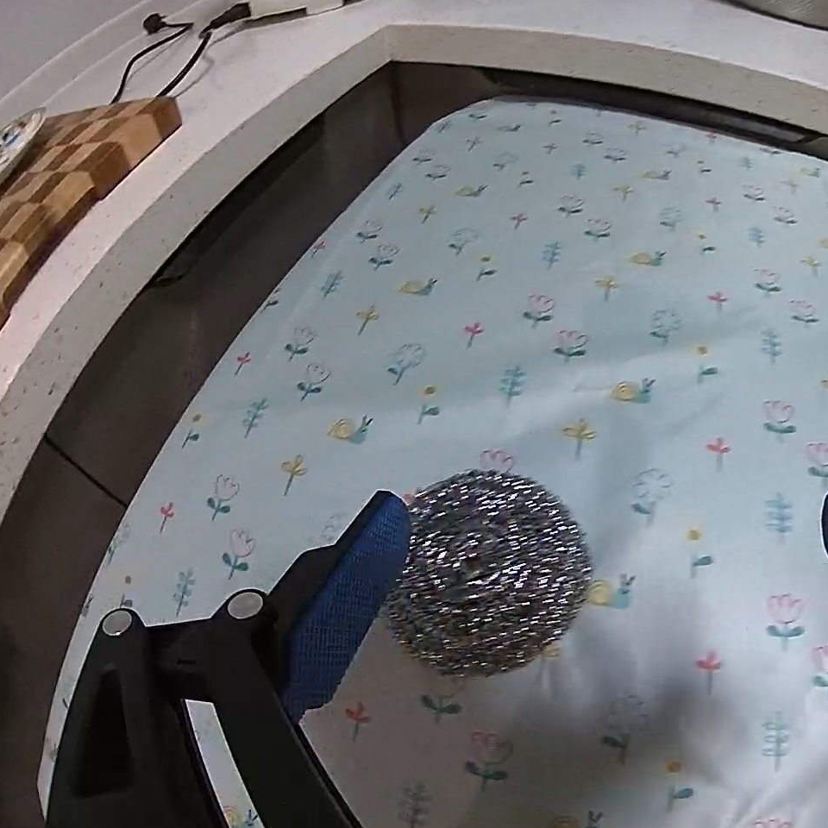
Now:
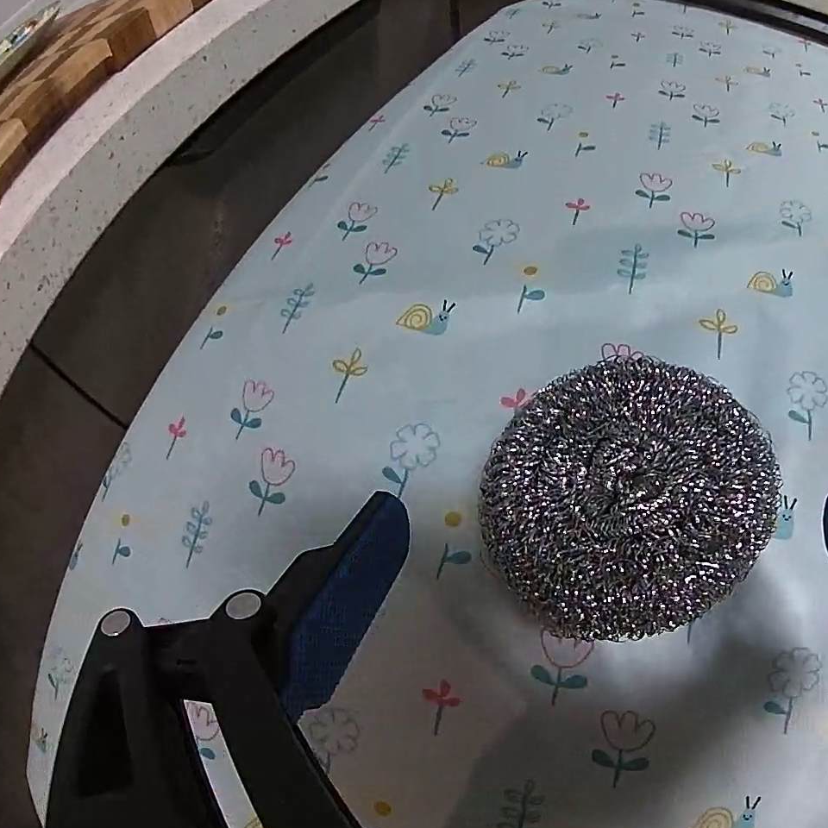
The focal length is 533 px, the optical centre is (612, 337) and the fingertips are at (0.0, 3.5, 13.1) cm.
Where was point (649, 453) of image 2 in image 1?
[486, 544]
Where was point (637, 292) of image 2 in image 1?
[514, 407]
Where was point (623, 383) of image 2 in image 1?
[474, 490]
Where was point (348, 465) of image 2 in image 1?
[294, 543]
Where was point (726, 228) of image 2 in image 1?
[598, 342]
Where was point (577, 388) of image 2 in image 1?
[442, 494]
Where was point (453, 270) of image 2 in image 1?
[372, 389]
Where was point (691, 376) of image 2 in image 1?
[526, 485]
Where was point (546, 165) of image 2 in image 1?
[451, 291]
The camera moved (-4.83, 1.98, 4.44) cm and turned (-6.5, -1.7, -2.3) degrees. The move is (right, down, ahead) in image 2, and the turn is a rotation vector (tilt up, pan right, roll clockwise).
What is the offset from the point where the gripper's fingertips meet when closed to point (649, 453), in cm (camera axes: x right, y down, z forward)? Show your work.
Same point in image 1: (486, 544)
Lens distortion: too large to triangulate
Depth: about 12.7 cm
Right of the camera = (x - centre x) * depth / focal length = (649 - 612) * 12.7 / 533 = 0.9 cm
Down from the camera = (y - centre y) * depth / focal length = (453 - 337) * 12.7 / 533 = 2.8 cm
Offset = (right, down, depth) - fingertips = (0.9, 2.8, 12.7) - (0.0, 3.5, 13.1) = (0.9, -0.7, -0.4) cm
If I closed now, would that point be between the fingertips? yes
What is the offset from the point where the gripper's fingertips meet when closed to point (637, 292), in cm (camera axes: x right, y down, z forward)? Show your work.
Same point in image 1: (514, 407)
Lens distortion: small
Corrected for the turn = (514, 407) rotated by (6.5, 1.7, 2.3) degrees = (530, 342)
Disparity in x = 530 - 637 = -107 px
Pixels from centre = 530 - 612 = -82 px
Depth = (focal length * move right - pixels from centre * move ahead) / disparity = (533 * (-4.83) - (-82) * 4.44) / (-107) = (-2574.39 - (-364.08)) / (-107) = -2210.31 / (-107) = 20.7 cm
Right of the camera = (x - centre x) * depth / focal length = (637 - 612) * 20.7 / 533 = 1.0 cm
Down from the camera = (y - centre y) * depth / focal length = (292 - 337) * 20.7 / 533 = -1.7 cm
Offset = (right, down, depth) - fingertips = (1.0, -1.7, 20.7) - (0.0, 3.5, 13.1) = (1.0, -5.2, 7.6) cm
If I closed now, would that point be between the fingertips? no
